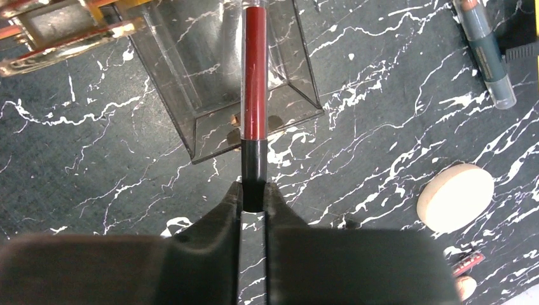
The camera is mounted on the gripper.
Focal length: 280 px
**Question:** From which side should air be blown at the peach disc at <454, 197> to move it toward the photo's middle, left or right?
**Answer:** right

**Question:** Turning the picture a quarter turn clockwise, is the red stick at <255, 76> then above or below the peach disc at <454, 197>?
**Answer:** above

